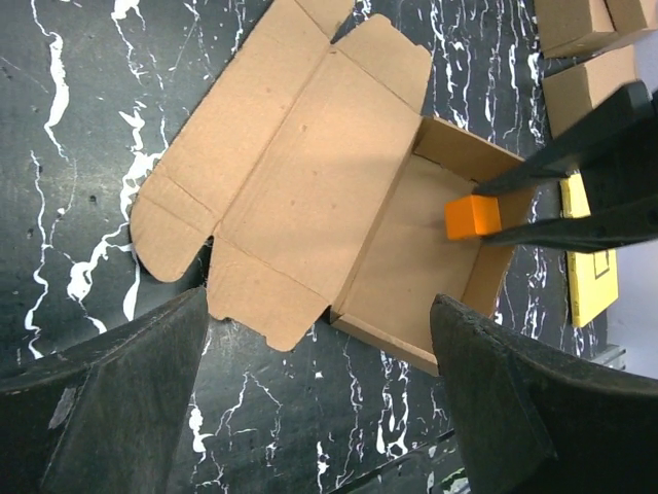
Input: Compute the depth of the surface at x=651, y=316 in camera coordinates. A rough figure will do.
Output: 0.66 meters
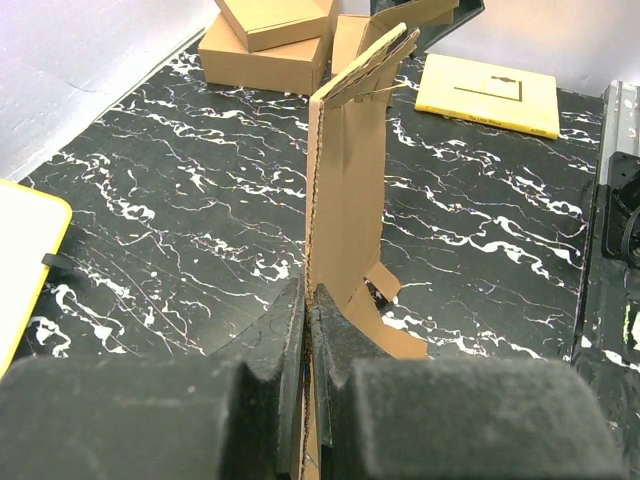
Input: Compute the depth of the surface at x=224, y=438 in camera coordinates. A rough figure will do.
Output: 0.03 meters
